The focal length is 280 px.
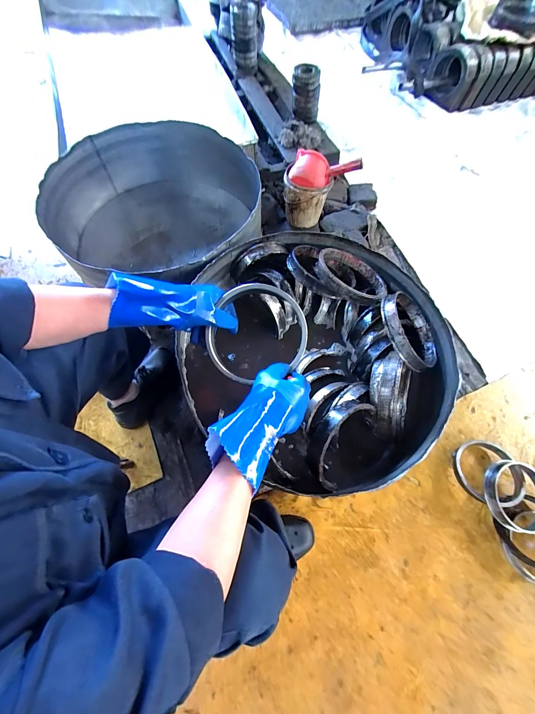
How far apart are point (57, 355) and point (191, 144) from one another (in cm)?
80.1

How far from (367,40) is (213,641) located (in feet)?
8.670

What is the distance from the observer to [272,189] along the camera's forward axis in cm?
121.8

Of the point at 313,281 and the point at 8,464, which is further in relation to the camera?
the point at 313,281

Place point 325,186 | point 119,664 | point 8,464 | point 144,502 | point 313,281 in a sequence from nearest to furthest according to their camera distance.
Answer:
point 119,664 < point 8,464 < point 313,281 < point 144,502 < point 325,186

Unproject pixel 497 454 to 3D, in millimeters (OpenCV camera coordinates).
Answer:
(690, 291, 850)

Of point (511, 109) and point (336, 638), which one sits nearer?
point (336, 638)

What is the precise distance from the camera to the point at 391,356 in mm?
591

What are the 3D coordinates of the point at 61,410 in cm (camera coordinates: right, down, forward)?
(-32.5, 8.5, 44.8)

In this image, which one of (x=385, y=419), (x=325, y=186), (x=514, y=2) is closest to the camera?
(x=385, y=419)

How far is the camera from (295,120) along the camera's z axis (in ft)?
3.997

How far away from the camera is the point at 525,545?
0.789 metres

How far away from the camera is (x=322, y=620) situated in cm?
69.6

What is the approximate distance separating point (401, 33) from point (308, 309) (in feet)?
6.921

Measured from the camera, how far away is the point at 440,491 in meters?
0.826

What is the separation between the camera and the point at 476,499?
2.680 feet

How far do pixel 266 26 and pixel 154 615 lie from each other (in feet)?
8.828

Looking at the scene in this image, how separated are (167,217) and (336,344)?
0.790m

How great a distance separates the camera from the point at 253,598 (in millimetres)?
294

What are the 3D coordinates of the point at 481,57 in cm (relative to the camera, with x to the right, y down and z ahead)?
(104.5, -145.8, 138.4)

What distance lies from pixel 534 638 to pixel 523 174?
6.291 ft

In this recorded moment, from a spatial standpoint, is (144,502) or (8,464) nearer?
(8,464)

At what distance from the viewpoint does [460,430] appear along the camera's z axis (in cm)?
91.3
